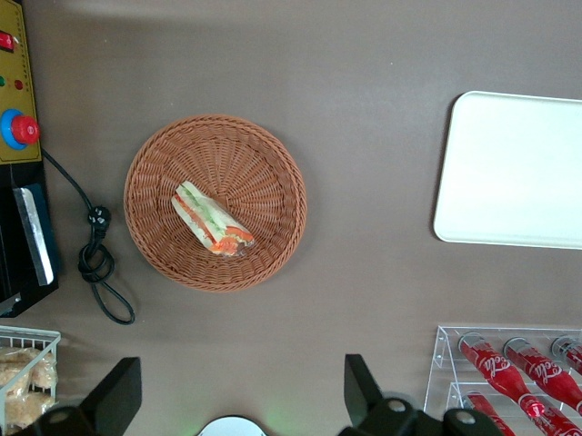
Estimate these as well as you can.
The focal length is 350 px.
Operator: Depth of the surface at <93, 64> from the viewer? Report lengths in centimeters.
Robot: 56.6
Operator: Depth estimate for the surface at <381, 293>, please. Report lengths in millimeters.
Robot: 678
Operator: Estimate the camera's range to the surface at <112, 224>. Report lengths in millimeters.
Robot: 626
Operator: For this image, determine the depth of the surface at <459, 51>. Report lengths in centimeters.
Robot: 58.4
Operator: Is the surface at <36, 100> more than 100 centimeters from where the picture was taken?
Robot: No.
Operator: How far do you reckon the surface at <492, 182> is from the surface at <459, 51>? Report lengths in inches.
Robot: 9.2
